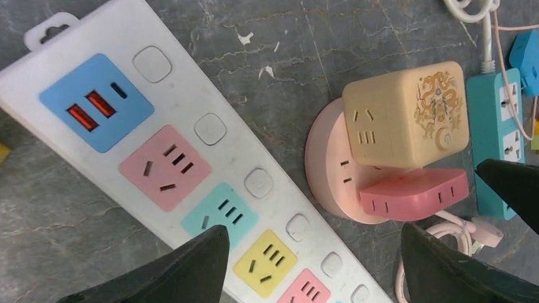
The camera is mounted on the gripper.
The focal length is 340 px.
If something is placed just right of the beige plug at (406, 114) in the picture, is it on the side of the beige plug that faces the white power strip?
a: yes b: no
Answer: b: no
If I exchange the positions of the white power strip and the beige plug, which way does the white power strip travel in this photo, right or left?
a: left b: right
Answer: b: right
